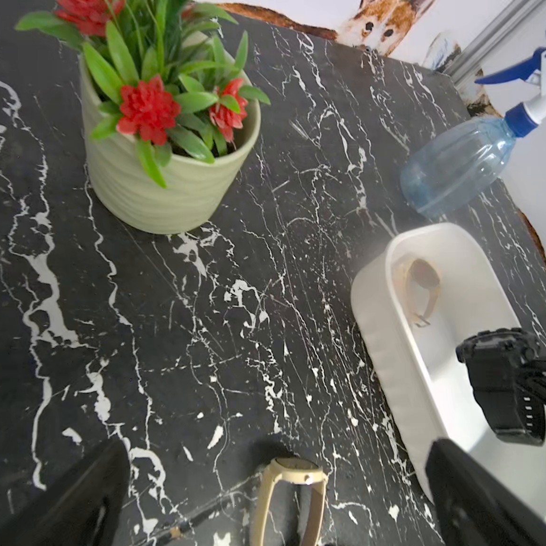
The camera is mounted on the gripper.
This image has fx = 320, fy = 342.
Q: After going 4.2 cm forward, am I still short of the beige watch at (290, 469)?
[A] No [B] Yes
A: [B] Yes
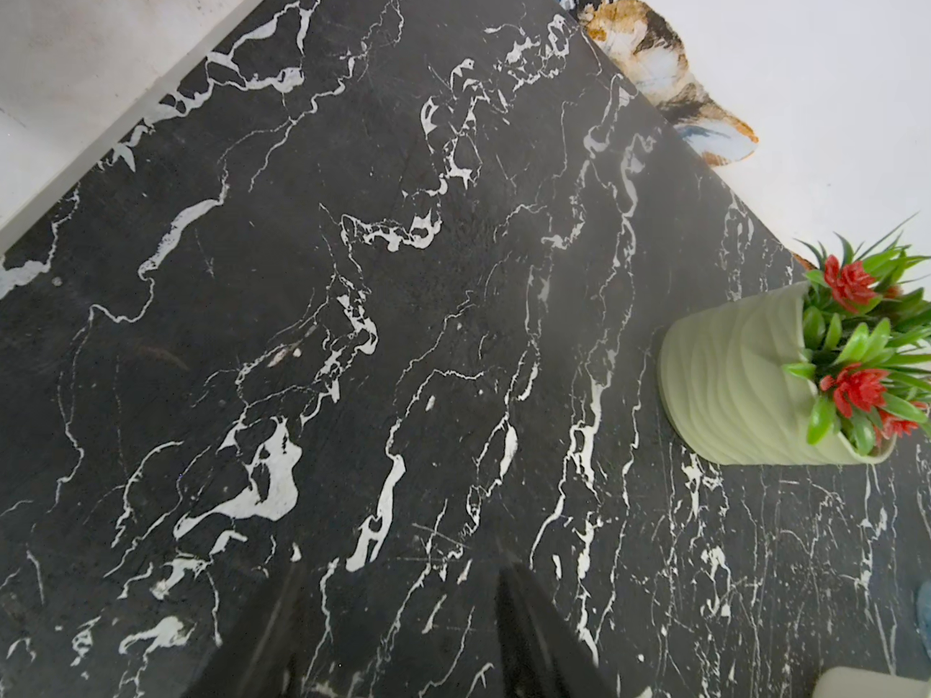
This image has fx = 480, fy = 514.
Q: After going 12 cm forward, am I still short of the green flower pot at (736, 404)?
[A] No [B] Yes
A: [B] Yes
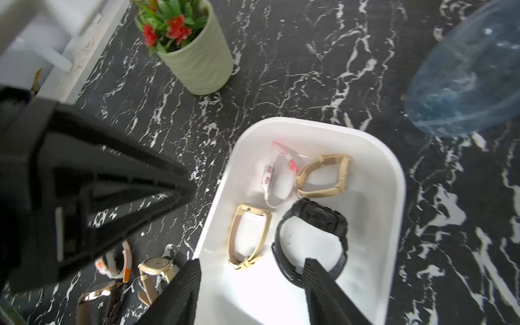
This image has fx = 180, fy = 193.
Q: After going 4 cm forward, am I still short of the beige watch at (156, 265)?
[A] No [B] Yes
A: [B] Yes
